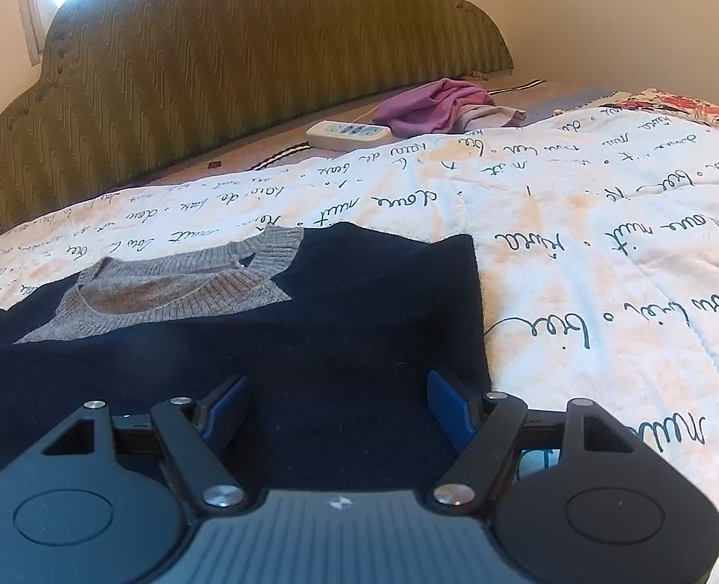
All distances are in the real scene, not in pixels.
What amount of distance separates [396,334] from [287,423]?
52 mm

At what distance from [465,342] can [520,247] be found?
3.68 inches

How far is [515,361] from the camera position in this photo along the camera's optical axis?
5.58 inches

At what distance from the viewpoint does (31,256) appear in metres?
0.379

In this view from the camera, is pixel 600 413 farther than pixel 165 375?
No

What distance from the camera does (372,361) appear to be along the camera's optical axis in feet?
0.447

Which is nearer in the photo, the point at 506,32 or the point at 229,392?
the point at 229,392

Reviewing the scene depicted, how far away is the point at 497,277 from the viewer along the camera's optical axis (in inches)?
7.27

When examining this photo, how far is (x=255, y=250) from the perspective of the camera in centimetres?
23.9

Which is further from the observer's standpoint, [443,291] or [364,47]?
[364,47]

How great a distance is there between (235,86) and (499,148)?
2.536 feet

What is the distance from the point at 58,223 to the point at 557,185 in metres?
0.632

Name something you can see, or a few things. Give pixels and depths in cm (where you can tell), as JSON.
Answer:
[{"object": "floral fabric", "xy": [686, 107]}, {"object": "green padded headboard", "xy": [238, 52], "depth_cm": 81.1}, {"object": "white quilt", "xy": [607, 231], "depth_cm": 19.5}, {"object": "white power strip", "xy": [350, 133], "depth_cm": 60.6}, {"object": "purple cloth", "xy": [434, 104], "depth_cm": 60.9}]

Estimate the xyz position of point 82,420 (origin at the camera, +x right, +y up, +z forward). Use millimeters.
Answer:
(-62, -29, 68)

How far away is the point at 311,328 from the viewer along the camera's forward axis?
5.95 inches

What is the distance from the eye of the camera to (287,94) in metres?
0.939

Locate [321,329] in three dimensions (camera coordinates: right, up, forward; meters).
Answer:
(-0.015, -0.015, 0.150)

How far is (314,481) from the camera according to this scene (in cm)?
10.1
